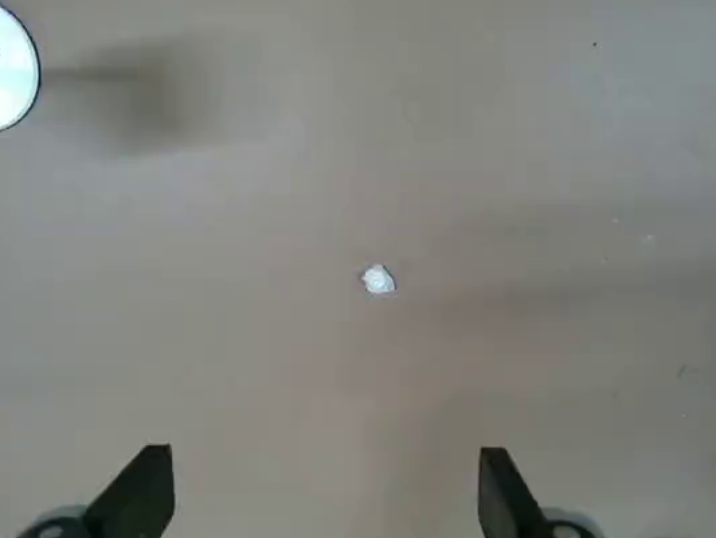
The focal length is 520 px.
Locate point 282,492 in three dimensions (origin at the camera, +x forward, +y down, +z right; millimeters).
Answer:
(662, 289, -97)

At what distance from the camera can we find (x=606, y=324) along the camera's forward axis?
0.614 metres

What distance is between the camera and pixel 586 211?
0.591m

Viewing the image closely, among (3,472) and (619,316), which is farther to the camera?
(3,472)

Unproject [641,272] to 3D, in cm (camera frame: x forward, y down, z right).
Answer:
(60.3, 0.4, 32.9)

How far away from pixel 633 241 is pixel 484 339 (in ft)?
0.667

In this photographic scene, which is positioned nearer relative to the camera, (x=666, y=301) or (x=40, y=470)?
(x=666, y=301)

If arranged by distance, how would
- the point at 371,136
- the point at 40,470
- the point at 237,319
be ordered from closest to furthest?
1. the point at 371,136
2. the point at 237,319
3. the point at 40,470

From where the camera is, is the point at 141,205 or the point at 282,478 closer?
the point at 141,205

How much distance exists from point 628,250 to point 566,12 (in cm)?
26.9

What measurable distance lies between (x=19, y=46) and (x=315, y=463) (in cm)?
58.5

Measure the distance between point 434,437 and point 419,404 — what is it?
50 mm

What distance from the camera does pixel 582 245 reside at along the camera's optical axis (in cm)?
59.8

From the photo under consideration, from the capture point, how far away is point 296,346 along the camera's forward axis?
625 mm

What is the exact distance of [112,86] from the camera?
1.888 ft

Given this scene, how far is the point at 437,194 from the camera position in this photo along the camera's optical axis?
0.590 m

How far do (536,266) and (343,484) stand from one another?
1.191 feet

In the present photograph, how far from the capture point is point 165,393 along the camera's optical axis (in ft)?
2.100

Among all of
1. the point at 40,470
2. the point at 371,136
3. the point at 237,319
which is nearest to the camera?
the point at 371,136

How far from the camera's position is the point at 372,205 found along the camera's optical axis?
0.593 metres

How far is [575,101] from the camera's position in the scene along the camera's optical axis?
0.570 m

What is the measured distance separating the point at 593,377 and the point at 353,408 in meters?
0.293

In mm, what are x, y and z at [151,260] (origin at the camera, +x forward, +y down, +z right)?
(610, -10, -243)
